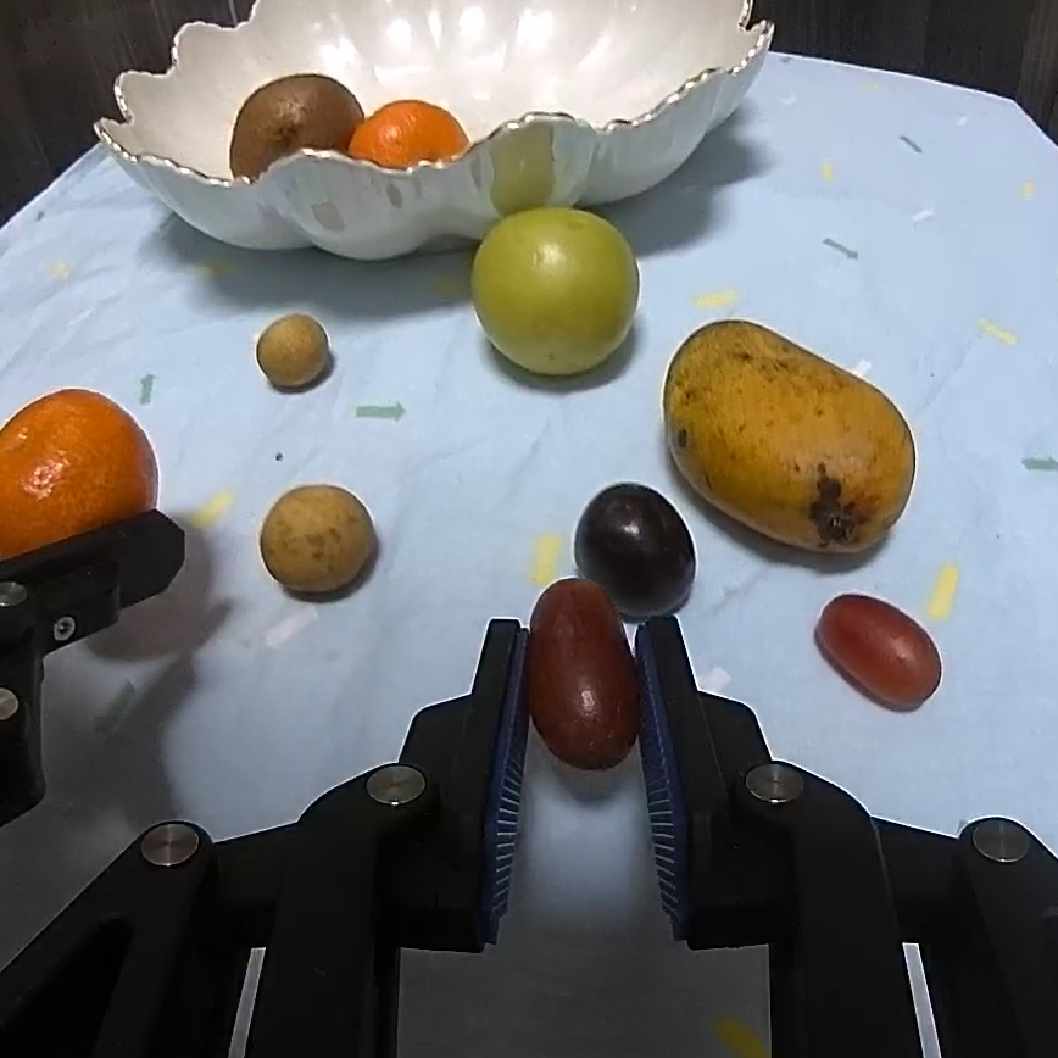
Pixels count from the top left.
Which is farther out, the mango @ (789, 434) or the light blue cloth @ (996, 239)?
the light blue cloth
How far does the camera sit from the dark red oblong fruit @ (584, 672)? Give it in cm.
10.8 centimeters
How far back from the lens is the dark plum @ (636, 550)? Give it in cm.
15.5 centimeters
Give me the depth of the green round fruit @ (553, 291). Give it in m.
0.193 meters
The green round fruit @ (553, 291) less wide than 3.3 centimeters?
no
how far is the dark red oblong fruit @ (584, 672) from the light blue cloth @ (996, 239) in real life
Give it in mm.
256 millimeters
